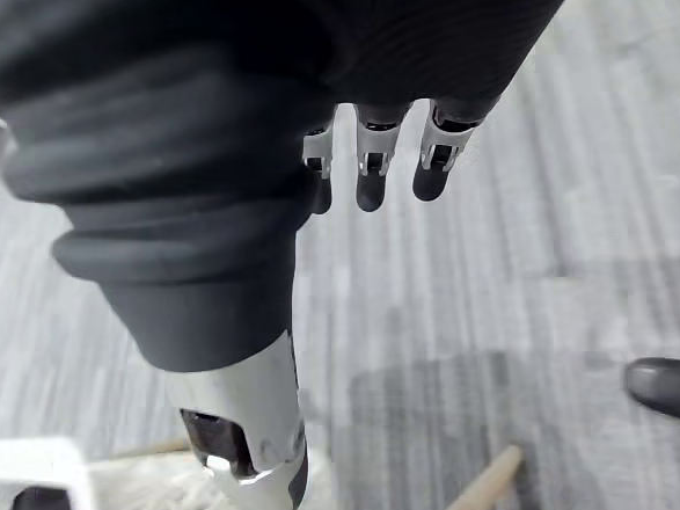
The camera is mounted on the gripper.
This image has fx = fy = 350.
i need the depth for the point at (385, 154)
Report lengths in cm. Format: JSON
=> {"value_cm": 17.3}
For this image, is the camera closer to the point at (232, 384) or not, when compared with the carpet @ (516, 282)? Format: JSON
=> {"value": true}
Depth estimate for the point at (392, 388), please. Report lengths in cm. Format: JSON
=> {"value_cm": 62.0}
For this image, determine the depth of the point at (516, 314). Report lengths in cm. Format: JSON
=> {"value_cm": 56.2}
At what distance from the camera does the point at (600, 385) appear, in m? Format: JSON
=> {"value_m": 0.498}
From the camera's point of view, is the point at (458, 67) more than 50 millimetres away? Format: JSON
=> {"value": true}
